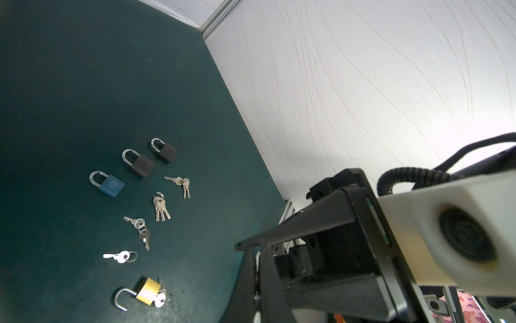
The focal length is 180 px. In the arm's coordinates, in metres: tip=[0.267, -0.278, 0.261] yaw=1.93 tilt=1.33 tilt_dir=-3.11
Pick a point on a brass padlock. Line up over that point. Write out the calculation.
Brass padlock: pixel (149, 294)
Spot straight below the gripper: (80, 295)
Offset right in the image ≈ 0.077 m
Offset up in the image ≈ 0.005 m
Image right, in the arm's axes = (cos(yaw), sin(yaw)) = (cos(1.93), sin(1.93)) = (-0.352, 0.936)
Image up, in the arm's axes = (-sin(yaw), cos(yaw)) = (-0.936, -0.352)
Move = offset right × image right + offset up × image up = 0.077 × (-0.352, 0.936) + 0.005 × (-0.936, -0.352) = (-0.032, 0.070) m
Target = tip + move = (0.267, -0.278) + (-0.032, 0.070) = (0.235, -0.208) m
Distance to move = √((-0.032)² + 0.070²) = 0.077 m
Lined up before moving (within 0.02 m)? 0.077 ≥ 0.02, so no
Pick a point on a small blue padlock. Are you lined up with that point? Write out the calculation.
Small blue padlock: pixel (111, 185)
Spot straight below the gripper: (80, 295)
Offset right in the image ≈ -0.026 m, after correcting for the viewing angle (in raw pixels, the point is right of the landing spot)
Offset up in the image ≈ 0.121 m
Image right, in the arm's axes = (cos(yaw), sin(yaw)) = (cos(1.93), sin(1.93)) = (-0.352, 0.936)
Image up, in the arm's axes = (-sin(yaw), cos(yaw)) = (-0.936, -0.352)
Move = offset right × image right + offset up × image up = -0.026 × (-0.352, 0.936) + 0.121 × (-0.936, -0.352) = (-0.104, -0.067) m
Target = tip + move = (0.267, -0.278) + (-0.104, -0.067) = (0.163, -0.345) m
Distance to move = √((-0.104)² + (-0.067)²) = 0.124 m
Lined up (within 0.02 m)? 0.124 ≥ 0.02, so no
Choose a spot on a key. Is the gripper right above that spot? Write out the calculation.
Key: pixel (144, 233)
Spot straight below the gripper: (80, 295)
Offset right in the image ≈ 0.045 m
Offset up in the image ≈ 0.076 m
Image right, in the arm's axes = (cos(yaw), sin(yaw)) = (cos(1.93), sin(1.93)) = (-0.352, 0.936)
Image up, in the arm's axes = (-sin(yaw), cos(yaw)) = (-0.936, -0.352)
Move = offset right × image right + offset up × image up = 0.045 × (-0.352, 0.936) + 0.076 × (-0.936, -0.352) = (-0.087, 0.015) m
Target = tip + move = (0.267, -0.278) + (-0.087, 0.015) = (0.180, -0.263) m
Distance to move = √((-0.087)² + 0.015²) = 0.088 m
Lined up (within 0.02 m)? 0.088 ≥ 0.02, so no
